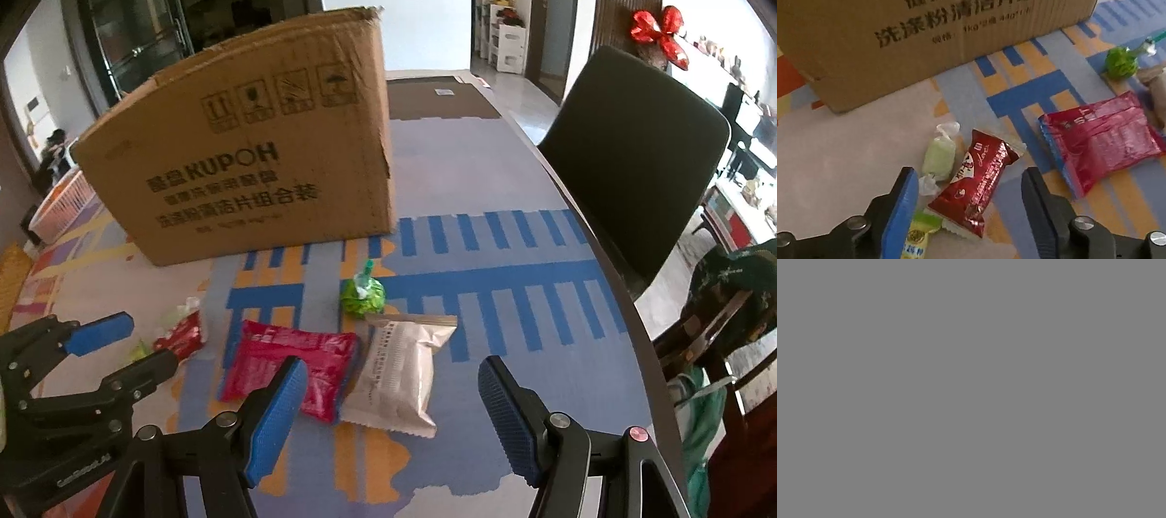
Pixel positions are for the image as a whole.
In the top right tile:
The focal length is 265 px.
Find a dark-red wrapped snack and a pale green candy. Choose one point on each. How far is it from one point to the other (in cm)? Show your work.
Dark-red wrapped snack: pixel (976, 181), depth ≈ 12.9 cm
Pale green candy: pixel (939, 157), depth ≈ 14.8 cm
Difference across the image ≈ 2.2 cm
Depth difference = 14.8 − 12.9 = 1.9 cm
Straight-line distance = √(difference across the image² + depth difference²) = √(2.2² + 1.9²) = 2.9 cm
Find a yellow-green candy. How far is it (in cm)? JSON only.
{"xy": [910, 256], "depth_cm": 11.4}
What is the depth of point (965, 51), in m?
0.180
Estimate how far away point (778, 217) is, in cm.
13.6
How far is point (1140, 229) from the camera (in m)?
0.121
